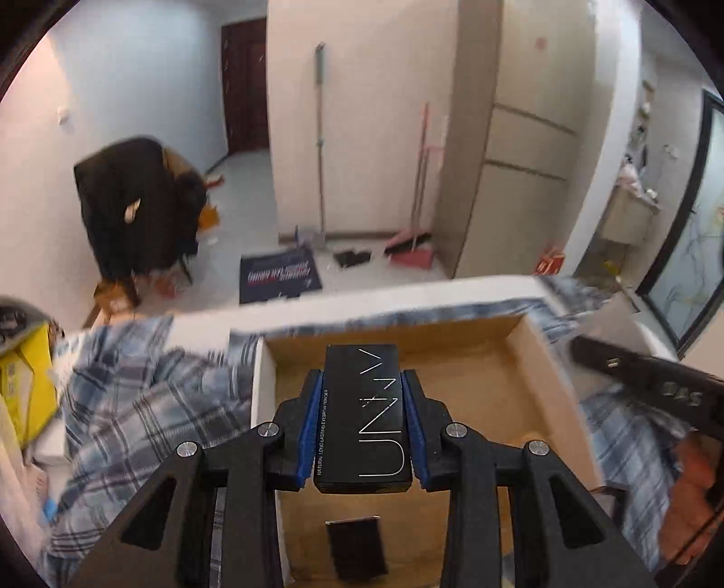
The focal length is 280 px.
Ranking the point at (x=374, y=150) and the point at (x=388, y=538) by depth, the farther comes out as the point at (x=374, y=150).
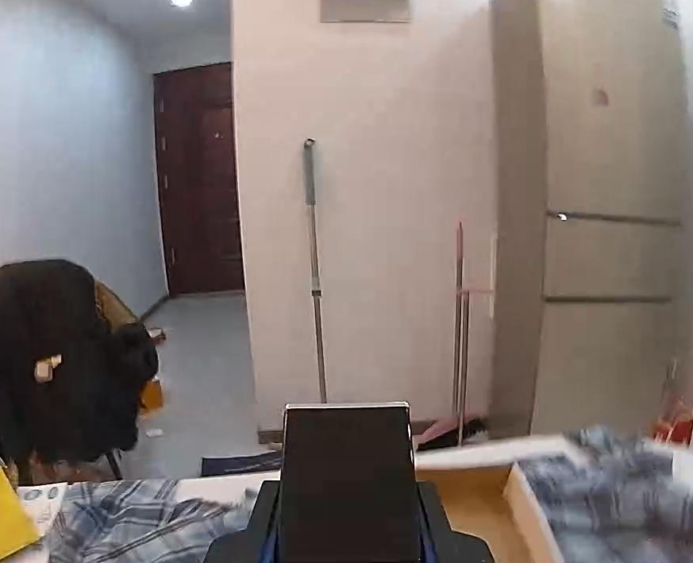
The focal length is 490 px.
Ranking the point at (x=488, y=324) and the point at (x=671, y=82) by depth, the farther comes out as the point at (x=488, y=324).
